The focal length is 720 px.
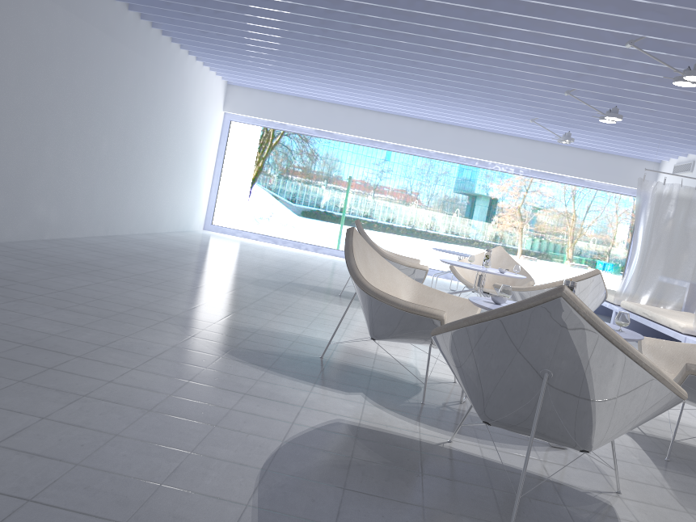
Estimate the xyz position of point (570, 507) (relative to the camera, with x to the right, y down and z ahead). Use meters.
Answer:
(0.76, 0.85, 2.48)

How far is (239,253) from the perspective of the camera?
30.2ft

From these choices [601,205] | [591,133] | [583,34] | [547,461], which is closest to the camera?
[547,461]

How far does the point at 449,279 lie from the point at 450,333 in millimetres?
9398

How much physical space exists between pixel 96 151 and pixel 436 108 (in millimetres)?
5030

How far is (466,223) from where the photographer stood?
43.7 ft

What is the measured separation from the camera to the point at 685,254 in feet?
28.2

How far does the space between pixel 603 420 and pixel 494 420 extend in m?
0.36

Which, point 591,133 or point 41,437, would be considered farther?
point 591,133

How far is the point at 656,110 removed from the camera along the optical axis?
24.6 feet

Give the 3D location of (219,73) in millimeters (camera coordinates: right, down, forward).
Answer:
(-1986, -2904, 11006)

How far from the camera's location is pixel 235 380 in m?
3.21

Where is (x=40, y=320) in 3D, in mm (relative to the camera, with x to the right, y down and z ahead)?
(-1554, 301, 3599)

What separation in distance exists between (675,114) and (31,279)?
6662 mm

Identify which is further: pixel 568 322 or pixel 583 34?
pixel 583 34

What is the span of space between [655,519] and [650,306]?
19.9ft

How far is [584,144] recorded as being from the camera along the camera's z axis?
10956 mm

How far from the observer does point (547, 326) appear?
2.20 metres

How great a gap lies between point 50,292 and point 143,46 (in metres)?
4.62

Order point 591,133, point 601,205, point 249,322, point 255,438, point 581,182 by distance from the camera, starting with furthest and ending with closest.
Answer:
point 601,205 > point 581,182 > point 591,133 > point 249,322 > point 255,438

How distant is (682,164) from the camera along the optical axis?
10.2 meters

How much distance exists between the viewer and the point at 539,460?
2952 mm

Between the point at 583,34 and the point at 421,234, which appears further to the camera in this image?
the point at 421,234
